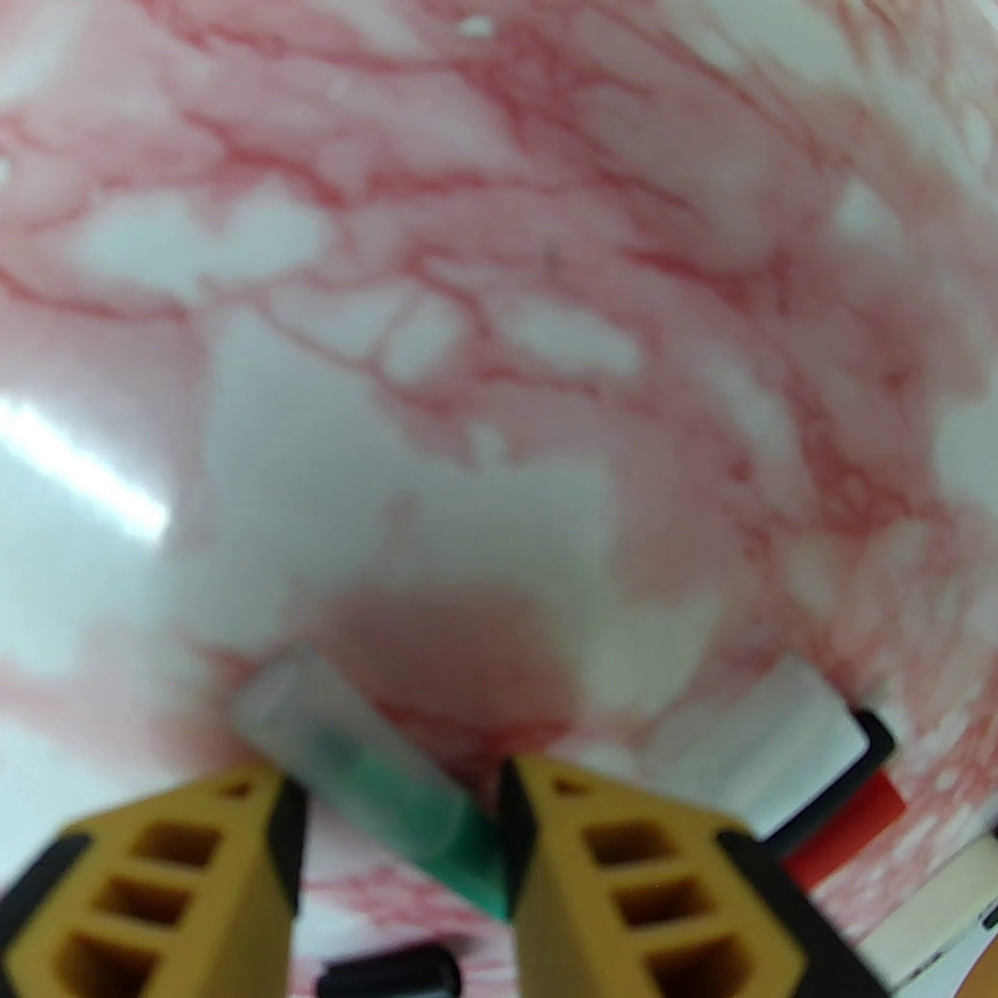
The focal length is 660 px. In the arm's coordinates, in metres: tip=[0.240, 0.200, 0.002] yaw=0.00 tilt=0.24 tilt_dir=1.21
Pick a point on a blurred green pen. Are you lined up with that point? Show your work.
Blurred green pen: pixel (364, 770)
Going straight down, the gripper lands at: (419, 792)
Offset right in the image: about -0.009 m
Offset up in the image: about 0.011 m
Image right, in the arm's axes = (cos(yaw), sin(yaw)) = (cos(0.00), sin(0.00)) = (1.000, 0.000)
Image up, in the arm's axes = (-sin(yaw), cos(yaw)) = (0.000, 1.000)
Move = offset right * image right + offset up * image up = -0.009 * (1.000, 0.000) + 0.011 * (0.000, 1.000) = (-0.009, 0.011) m
Target = tip + move = (0.240, 0.200) + (-0.009, 0.011) = (0.231, 0.211) m
Distance to move = sqrt((-0.009)^2 + 0.011^2) = 0.014 m
Lined up (within 0.02 m)? 0.014 < 0.02, so yes
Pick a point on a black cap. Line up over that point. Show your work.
Black cap: pixel (388, 976)
Going straight down, the gripper lands at: (419, 792)
Offset right in the image: about -0.006 m
Offset up in the image: about -0.063 m
Image right, in the arm's axes = (cos(yaw), sin(yaw)) = (cos(0.00), sin(0.00)) = (1.000, 0.000)
Image up, in the arm's axes = (-sin(yaw), cos(yaw)) = (0.000, 1.000)
Move = offset right * image right + offset up * image up = -0.006 * (1.000, 0.000) + (-0.063) * (0.000, 1.000) = (-0.006, -0.063) m
Target = tip + move = (0.240, 0.200) + (-0.006, -0.063) = (0.234, 0.137) m
Distance to move = sqrt((-0.006)^2 + (-0.063)^2) = 0.063 m
Lined up before the move (within 0.02 m)? 0.063 >= 0.02, so no
